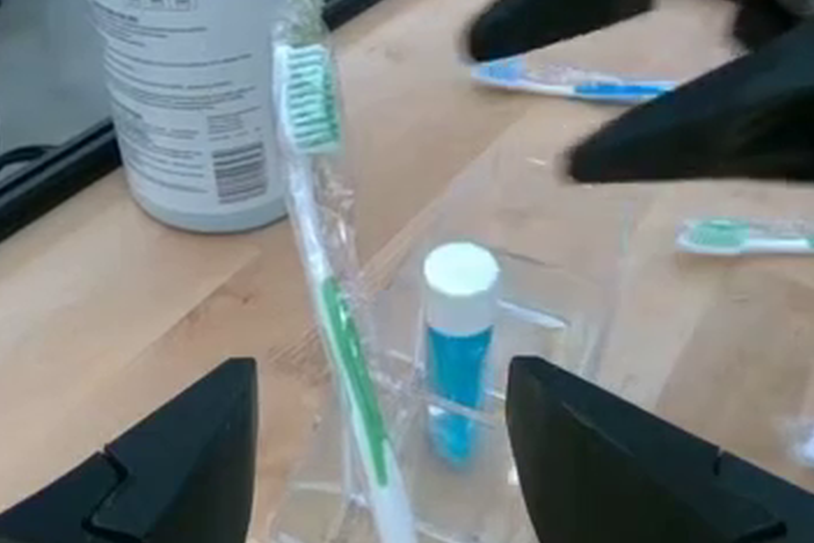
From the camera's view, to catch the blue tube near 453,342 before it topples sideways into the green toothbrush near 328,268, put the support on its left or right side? left
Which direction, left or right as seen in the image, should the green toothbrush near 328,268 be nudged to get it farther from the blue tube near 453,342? left
